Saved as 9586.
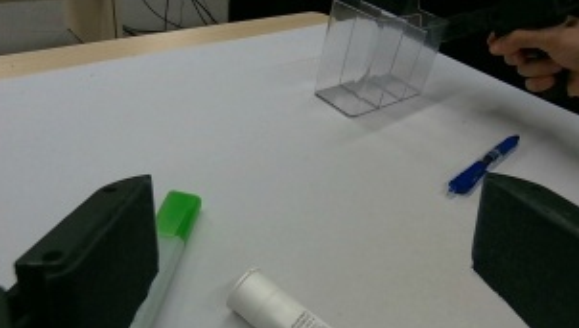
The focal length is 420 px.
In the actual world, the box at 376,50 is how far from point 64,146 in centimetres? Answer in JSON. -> {"value_cm": 28.3}
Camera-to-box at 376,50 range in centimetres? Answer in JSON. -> {"value_cm": 39.5}
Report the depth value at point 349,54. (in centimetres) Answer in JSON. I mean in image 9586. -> {"value_cm": 40.6}
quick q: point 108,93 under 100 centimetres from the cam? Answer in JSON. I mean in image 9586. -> {"value": true}
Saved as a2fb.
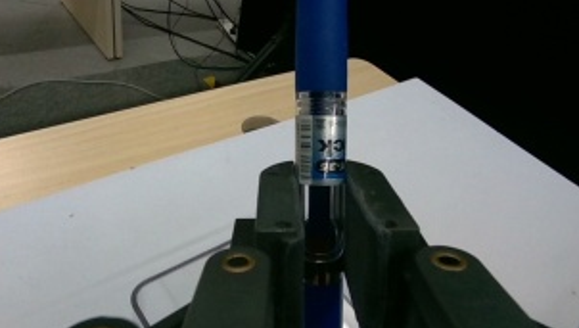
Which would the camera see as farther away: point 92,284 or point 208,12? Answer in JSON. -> {"value": "point 208,12"}
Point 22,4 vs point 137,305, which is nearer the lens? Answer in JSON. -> {"value": "point 137,305"}
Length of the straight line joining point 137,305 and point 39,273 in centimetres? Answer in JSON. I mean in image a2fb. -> {"value_cm": 6.3}
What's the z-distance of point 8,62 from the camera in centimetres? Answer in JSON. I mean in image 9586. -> {"value_cm": 44.3}
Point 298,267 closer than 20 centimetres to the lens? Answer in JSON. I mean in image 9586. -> {"value": false}
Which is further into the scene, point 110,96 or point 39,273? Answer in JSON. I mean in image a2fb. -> {"value": "point 110,96"}
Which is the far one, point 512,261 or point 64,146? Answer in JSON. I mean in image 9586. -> {"value": "point 64,146"}
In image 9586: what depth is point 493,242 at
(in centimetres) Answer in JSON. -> {"value_cm": 9.4}
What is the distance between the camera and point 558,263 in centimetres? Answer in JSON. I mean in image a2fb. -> {"value_cm": 35.9}
